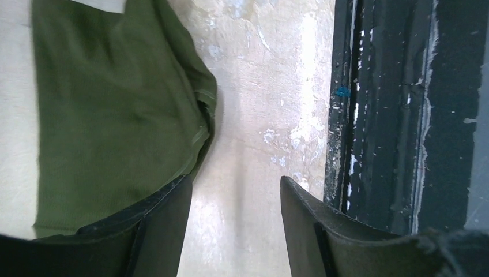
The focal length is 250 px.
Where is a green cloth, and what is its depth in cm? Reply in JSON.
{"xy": [128, 86], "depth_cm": 19.9}
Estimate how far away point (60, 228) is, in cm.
20.8
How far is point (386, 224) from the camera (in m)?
0.224
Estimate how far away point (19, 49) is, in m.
0.204
